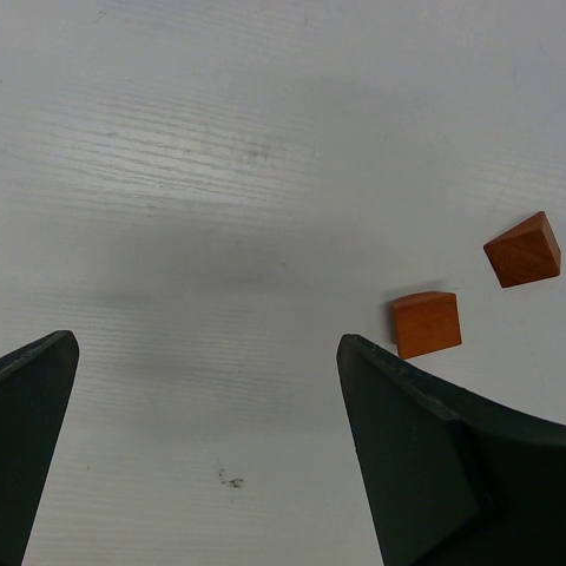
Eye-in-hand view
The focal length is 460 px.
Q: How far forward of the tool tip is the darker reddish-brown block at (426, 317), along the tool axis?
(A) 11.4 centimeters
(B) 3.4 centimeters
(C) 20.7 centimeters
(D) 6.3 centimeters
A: D
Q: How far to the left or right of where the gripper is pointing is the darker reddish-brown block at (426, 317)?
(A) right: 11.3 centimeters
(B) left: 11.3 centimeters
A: A
